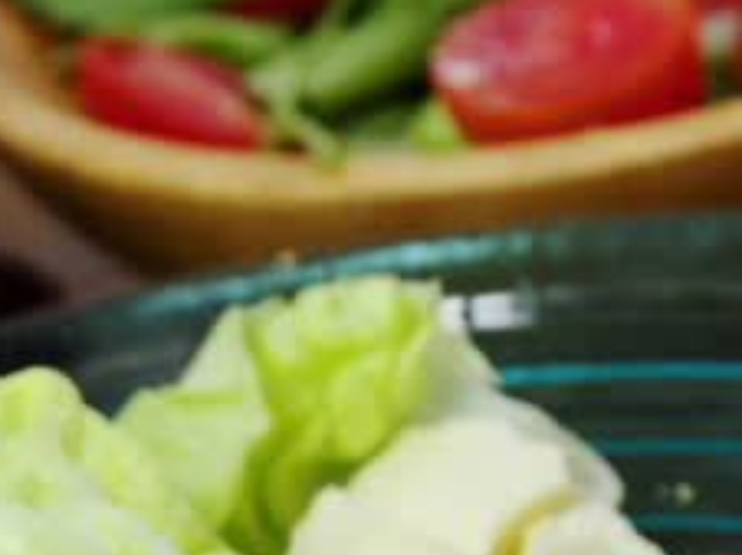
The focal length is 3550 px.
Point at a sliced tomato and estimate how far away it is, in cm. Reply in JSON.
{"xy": [572, 54], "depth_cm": 56.0}
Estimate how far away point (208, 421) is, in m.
0.40
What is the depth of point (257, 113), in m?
0.59
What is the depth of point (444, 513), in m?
0.39
